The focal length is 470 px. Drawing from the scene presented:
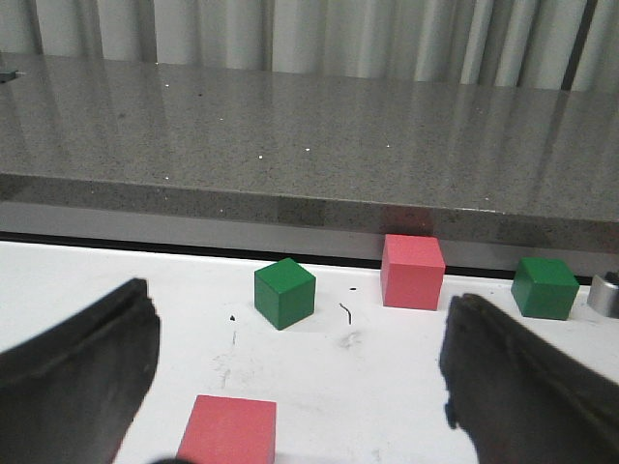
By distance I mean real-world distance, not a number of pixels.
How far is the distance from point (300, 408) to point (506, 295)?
0.291 metres

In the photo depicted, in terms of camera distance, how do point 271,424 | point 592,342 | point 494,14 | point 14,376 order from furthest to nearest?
point 494,14 > point 592,342 > point 271,424 > point 14,376

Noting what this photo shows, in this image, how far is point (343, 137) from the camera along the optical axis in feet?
2.448

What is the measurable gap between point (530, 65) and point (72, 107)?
988mm

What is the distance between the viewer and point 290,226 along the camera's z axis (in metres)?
0.584

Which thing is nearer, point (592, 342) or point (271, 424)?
point (271, 424)

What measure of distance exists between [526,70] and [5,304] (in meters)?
1.131

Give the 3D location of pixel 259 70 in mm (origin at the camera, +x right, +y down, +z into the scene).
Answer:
(-123, -342, 1156)

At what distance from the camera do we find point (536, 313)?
0.528 meters

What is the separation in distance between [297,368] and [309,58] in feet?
2.807

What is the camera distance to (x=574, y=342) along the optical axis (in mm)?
499

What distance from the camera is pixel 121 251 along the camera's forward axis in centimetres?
60.8

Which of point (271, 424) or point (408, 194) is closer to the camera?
point (271, 424)

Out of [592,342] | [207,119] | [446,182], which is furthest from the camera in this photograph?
[207,119]

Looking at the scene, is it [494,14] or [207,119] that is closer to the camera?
[207,119]

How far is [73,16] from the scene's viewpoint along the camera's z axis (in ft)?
3.741

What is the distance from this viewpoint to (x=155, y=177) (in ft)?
1.932

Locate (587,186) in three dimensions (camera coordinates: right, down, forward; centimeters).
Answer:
(36.3, -3.2, 62.7)

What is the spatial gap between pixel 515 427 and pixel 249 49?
1.141m

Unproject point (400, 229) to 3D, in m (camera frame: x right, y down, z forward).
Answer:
(0.109, 0.023, 0.572)

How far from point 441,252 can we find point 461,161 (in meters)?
0.164

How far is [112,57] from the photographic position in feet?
3.780

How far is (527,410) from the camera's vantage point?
81mm
